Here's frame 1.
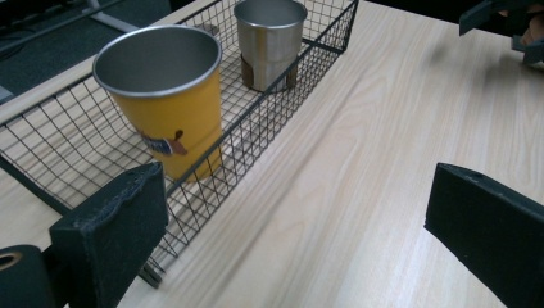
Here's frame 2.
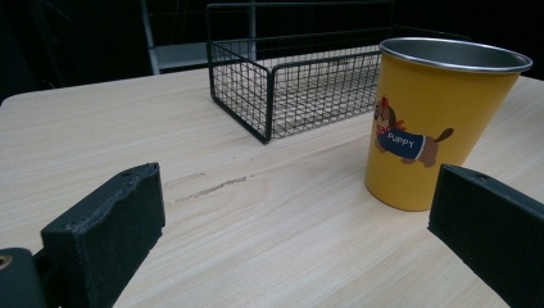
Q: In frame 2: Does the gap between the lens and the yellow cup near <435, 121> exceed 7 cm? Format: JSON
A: {"value": true}
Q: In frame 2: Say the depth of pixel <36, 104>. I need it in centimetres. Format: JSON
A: {"value_cm": 37}
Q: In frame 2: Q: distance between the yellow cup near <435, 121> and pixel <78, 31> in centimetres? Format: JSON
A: {"value_cm": 201}
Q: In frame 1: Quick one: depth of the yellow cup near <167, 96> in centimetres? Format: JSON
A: {"value_cm": 17}
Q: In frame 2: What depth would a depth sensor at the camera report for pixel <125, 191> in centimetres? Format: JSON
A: {"value_cm": 7}
